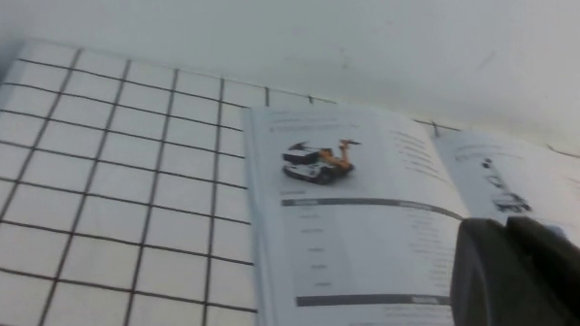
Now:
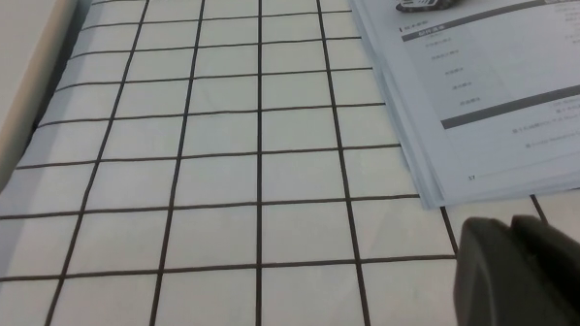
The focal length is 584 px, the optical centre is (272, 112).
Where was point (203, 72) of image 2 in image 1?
[98, 189]
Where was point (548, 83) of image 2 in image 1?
[385, 284]
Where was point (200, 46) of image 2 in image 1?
[100, 159]
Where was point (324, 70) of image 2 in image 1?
[209, 215]
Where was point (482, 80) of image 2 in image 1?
[336, 265]
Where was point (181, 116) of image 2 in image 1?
[67, 235]
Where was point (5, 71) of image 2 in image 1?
out of view
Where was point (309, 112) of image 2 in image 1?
[186, 257]
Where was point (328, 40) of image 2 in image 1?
[218, 184]
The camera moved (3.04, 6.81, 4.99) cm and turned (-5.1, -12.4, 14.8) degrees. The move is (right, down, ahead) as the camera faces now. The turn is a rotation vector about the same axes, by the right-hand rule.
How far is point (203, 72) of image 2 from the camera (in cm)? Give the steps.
Match in image 1: (98, 189)
Lens distortion: small
With the camera's turn undone = (98, 189) rotated by (5.1, 12.4, -14.8) degrees = (246, 159)
Disparity in y = 159 - 72 = 87 px
Pixels from centre = 159 - 112 = 47 px
Depth = (focal length * move down - pixels from centre * move ahead) / disparity = (584 * 6.81 - 47 * 4.99) / 87 = (3977.04 - 234.53) / 87 = 3742.51 / 87 = 43.0 cm
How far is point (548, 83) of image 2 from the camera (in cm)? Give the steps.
Match in image 1: (385, 284)
Lens distortion: small
With the camera's turn undone = (385, 284) rotated by (5.1, 12.4, -14.8) degrees = (556, 187)
Disparity in y = 187 - 83 = 104 px
Pixels from centre = 187 - 112 = 75 px
Depth = (focal length * move down - pixels from centre * move ahead) / disparity = (584 * 6.81 - 75 * 4.99) / 104 = (3977.04 - 374.25) / 104 = 3602.79 / 104 = 34.6 cm
